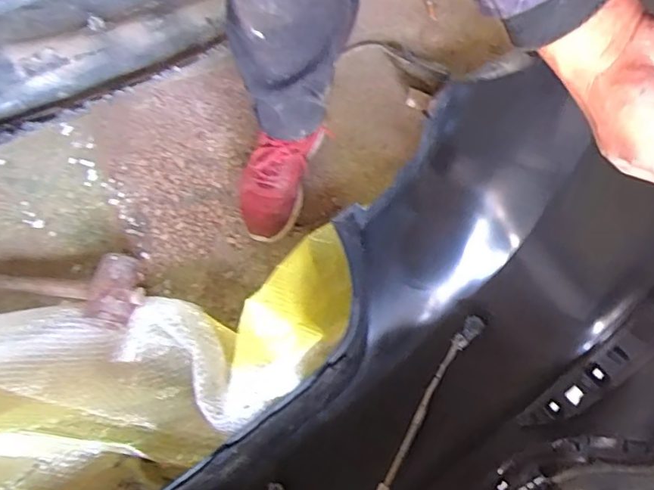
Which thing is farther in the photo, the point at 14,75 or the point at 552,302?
the point at 14,75

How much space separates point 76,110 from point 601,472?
996mm

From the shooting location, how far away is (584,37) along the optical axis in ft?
1.12

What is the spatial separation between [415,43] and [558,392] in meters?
0.74

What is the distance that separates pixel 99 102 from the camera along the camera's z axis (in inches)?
37.93

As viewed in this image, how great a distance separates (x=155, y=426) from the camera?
2.553 ft

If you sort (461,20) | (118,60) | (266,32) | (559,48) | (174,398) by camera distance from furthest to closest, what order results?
(461,20), (118,60), (174,398), (266,32), (559,48)

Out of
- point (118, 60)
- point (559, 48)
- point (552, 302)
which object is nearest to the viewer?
point (559, 48)

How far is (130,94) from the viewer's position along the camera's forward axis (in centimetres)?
99.9

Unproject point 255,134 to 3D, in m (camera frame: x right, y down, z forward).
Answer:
(-0.138, -0.213, 1.006)

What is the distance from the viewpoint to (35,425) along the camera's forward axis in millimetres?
738

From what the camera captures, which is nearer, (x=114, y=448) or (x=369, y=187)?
(x=114, y=448)

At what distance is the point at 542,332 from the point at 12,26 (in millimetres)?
1097

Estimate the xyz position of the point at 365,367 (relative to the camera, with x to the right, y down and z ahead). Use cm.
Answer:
(5.7, 18.3, 77.7)

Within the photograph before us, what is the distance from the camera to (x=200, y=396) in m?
0.73

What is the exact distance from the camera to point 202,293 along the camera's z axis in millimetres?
900

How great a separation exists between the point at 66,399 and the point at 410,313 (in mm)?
522

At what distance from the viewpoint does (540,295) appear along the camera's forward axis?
0.72 m

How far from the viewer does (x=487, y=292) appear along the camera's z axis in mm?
742

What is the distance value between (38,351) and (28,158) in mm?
388

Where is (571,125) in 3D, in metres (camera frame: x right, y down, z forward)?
(0.295, -0.144, 0.621)

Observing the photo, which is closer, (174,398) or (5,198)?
(174,398)

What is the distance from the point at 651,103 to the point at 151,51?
0.94 meters
